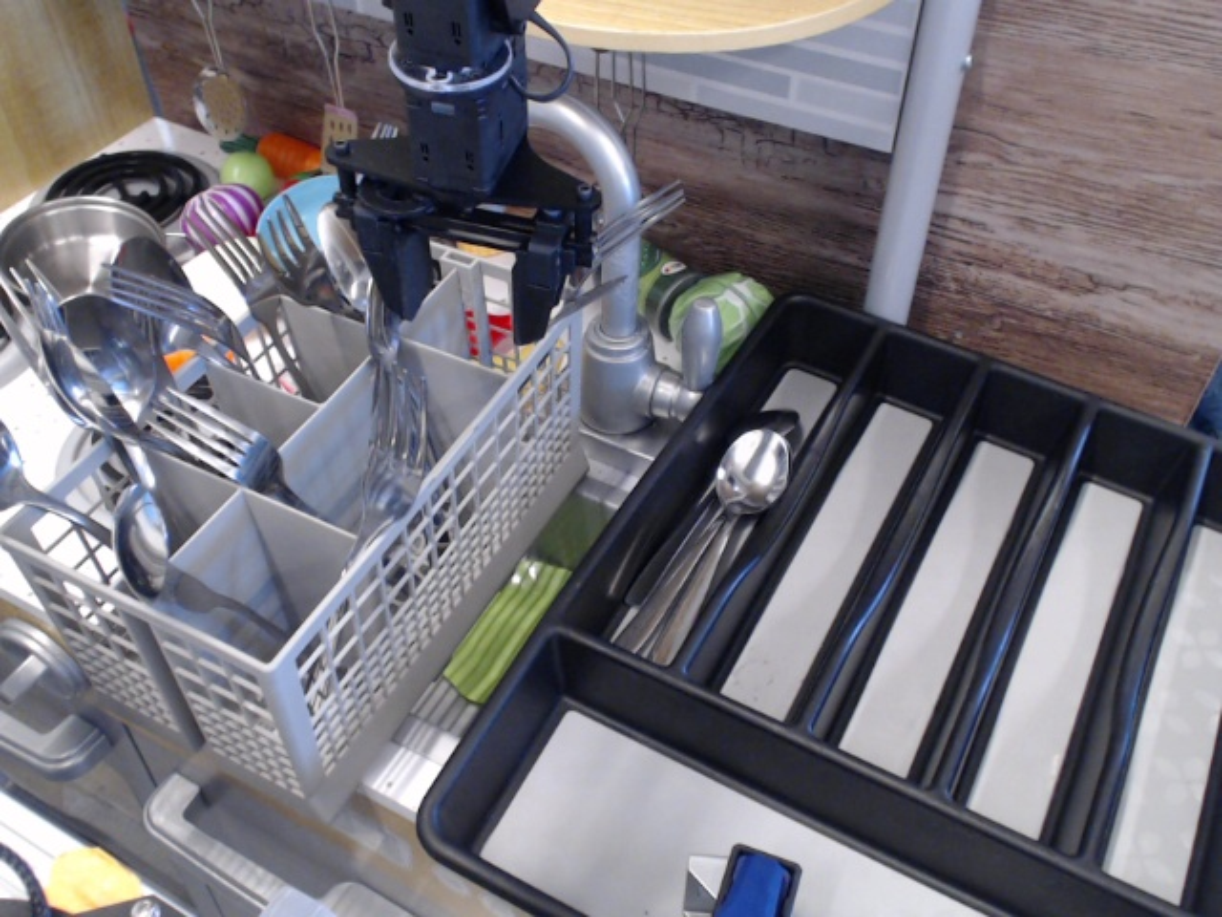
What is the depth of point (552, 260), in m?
0.413
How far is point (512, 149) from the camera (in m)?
0.417
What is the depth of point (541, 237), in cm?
41.0
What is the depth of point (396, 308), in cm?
45.2
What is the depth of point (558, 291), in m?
0.452
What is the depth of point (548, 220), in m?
0.411
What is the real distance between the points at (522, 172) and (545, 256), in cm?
3.1
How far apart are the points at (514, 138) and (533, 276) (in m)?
0.050
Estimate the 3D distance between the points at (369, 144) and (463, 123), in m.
0.055
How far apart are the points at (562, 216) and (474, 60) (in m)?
0.067
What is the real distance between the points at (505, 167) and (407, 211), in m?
0.041
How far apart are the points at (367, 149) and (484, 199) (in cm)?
5.1
